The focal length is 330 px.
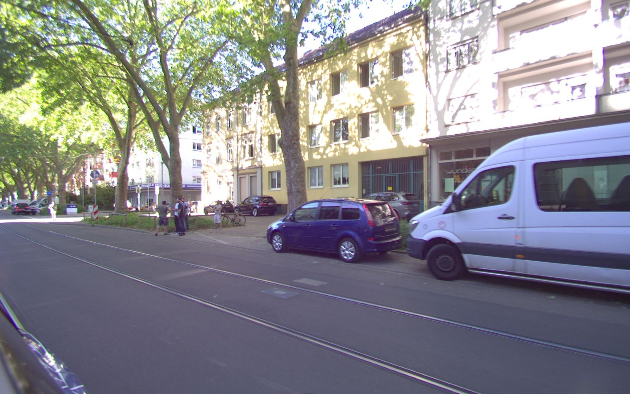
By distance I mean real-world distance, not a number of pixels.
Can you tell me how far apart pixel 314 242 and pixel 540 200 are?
17.1ft

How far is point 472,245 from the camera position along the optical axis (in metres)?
5.92

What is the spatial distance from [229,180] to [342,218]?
29.9 metres

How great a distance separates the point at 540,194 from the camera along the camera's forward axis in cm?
521

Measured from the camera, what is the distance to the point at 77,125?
32.7m

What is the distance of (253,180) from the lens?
33322 mm

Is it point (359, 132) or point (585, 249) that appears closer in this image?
point (585, 249)

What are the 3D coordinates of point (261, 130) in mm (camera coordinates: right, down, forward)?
(-4799, -6228, 32012)

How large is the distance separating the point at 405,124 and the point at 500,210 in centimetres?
1693

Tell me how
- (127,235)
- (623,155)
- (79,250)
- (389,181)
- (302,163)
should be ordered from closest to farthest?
(623,155), (79,250), (302,163), (127,235), (389,181)

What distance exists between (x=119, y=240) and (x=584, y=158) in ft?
48.4

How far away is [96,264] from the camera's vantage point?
7.90 metres

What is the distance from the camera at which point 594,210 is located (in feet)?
15.5

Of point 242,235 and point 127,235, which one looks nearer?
point 242,235

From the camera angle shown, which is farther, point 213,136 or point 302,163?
point 213,136

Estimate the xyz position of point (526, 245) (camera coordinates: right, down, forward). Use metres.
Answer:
(3.52, 0.78, 5.34)

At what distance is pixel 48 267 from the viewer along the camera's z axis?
7434 millimetres

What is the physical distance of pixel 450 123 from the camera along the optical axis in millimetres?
19357

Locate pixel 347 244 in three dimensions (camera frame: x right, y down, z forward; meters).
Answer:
(0.92, 1.17, 8.08)

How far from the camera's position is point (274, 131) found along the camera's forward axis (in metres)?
30.5

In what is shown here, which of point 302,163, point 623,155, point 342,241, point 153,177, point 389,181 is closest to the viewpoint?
point 623,155

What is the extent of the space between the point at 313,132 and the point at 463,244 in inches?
876

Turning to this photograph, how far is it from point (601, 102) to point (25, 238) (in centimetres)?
2610
